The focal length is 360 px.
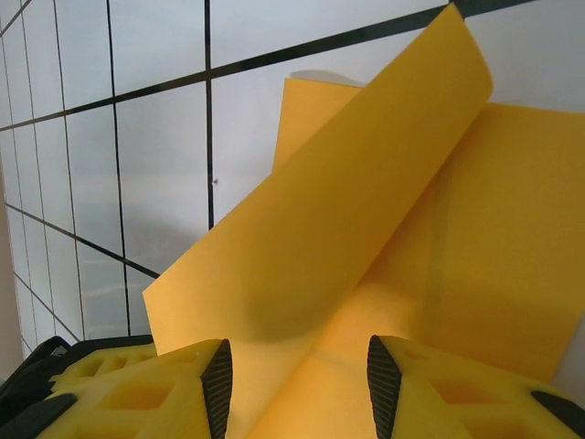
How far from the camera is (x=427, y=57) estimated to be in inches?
3.10

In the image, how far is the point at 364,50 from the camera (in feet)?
0.328

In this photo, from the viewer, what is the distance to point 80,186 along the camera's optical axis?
0.276m

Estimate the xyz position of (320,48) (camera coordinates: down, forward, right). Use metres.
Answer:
(-0.054, 0.110, 0.009)

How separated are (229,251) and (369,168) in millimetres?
42

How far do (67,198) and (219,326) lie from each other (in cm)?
26.9

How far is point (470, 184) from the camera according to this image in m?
0.084

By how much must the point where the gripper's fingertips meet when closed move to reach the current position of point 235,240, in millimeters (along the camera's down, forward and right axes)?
(-30, 2, -17)

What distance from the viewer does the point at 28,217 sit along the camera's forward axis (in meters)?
0.417

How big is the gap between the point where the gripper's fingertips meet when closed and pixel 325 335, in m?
0.029

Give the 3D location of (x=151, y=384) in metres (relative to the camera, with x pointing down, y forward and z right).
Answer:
(0.032, 0.071, -0.028)

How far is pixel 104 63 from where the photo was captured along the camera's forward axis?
0.220 meters

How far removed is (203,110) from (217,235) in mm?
81

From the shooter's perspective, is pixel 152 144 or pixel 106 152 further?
pixel 106 152

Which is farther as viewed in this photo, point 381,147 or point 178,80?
point 178,80

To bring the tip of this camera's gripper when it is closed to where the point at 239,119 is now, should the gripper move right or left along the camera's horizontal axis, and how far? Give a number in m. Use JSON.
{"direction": "left", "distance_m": 0.023}

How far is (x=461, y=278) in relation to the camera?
89 mm

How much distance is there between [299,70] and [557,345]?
3.99 inches

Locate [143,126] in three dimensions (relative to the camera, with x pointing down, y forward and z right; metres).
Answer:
(-0.052, 0.195, -0.081)

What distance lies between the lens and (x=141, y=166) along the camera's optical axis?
0.201m

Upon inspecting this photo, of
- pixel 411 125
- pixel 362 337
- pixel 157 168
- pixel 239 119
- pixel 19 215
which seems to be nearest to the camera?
pixel 411 125

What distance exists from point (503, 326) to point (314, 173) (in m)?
0.057

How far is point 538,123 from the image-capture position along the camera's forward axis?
0.074 metres

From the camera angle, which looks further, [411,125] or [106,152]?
[106,152]

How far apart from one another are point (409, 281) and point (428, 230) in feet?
0.049

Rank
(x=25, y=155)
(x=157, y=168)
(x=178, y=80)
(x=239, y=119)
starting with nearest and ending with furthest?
(x=239, y=119) → (x=178, y=80) → (x=157, y=168) → (x=25, y=155)

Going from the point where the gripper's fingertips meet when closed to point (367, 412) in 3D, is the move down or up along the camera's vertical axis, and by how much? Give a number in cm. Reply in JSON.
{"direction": "down", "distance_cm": 2.5}
